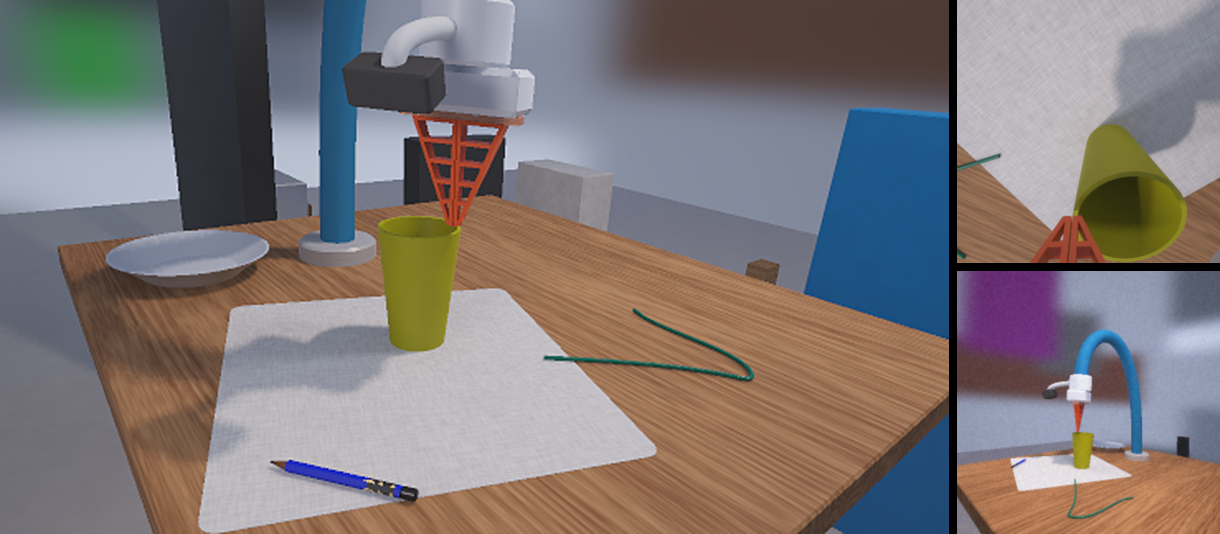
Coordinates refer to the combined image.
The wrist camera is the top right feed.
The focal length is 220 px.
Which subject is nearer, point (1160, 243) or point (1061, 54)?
point (1160, 243)

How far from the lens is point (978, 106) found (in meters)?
0.205

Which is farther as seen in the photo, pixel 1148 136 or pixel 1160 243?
pixel 1148 136

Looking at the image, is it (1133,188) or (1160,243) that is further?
(1133,188)

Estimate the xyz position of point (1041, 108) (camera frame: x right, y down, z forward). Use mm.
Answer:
(-43, -21, 208)

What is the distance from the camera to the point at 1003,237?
0.265 meters

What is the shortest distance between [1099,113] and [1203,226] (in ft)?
0.622

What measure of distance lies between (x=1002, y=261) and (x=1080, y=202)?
0.222 m

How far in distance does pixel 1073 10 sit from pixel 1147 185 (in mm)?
151

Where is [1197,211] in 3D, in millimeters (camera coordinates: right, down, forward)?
(126, 92, 258)

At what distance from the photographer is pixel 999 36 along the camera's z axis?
0.604 ft

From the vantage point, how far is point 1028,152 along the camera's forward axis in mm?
224

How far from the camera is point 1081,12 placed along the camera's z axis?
179 mm

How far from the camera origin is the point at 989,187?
0.238 meters

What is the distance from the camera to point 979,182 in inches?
9.28

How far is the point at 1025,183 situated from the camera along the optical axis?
0.237 metres

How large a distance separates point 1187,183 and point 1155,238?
11.7 centimetres
